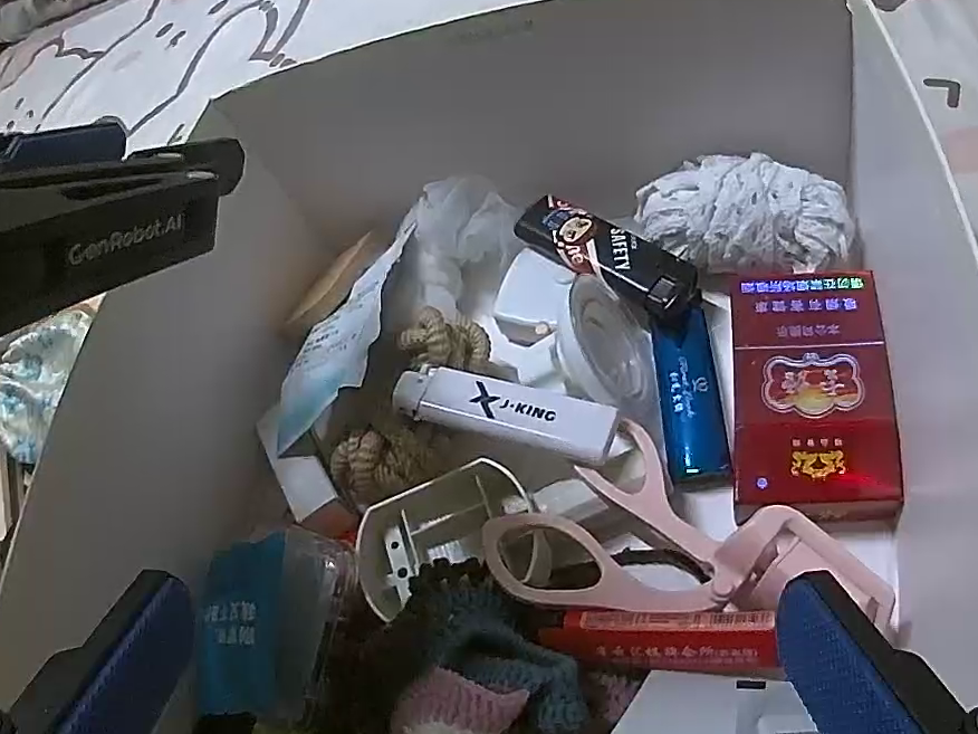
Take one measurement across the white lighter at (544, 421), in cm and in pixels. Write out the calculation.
True size: about 8.2 cm
Endpoints: (397, 383), (626, 443)
Size in pixels = sqrt((626 - 397)^2 + (443 - 383)^2) = 237 px
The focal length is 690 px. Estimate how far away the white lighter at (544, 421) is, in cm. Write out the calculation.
Depth = focal length * true size / size in pixels = 690 * 8.2 / 237 = 23.9 cm
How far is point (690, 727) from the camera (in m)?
0.164
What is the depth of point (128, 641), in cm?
8.3
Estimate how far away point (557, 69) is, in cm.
23.6
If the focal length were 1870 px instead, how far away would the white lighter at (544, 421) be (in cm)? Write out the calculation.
Depth = focal length * true size / size in pixels = 1870 * 8.2 / 237 = 64.7 cm
